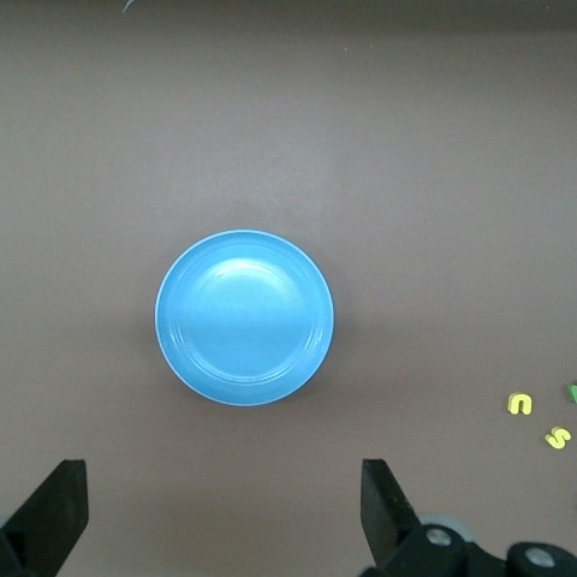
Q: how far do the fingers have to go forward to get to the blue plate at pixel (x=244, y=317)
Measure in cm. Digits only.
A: 37.0
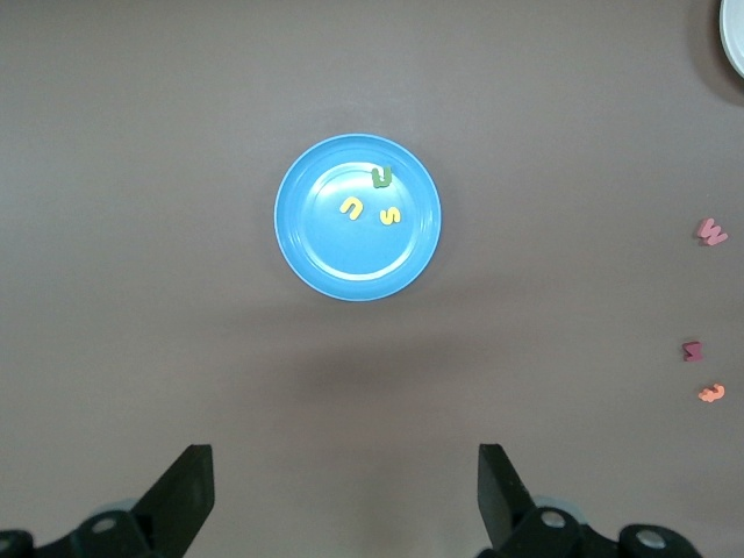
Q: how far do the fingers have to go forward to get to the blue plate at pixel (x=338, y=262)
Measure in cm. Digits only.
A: 40.0
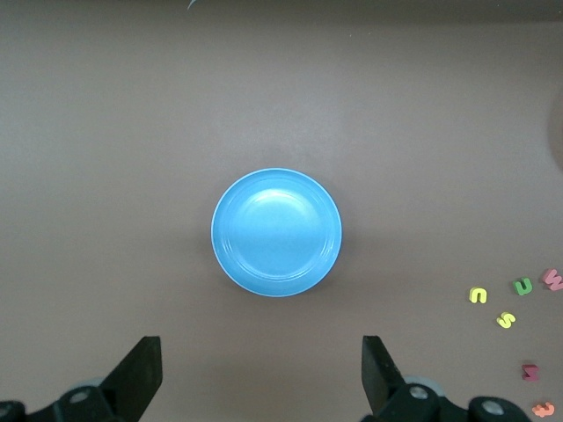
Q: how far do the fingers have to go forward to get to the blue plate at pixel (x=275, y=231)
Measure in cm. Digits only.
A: 37.0
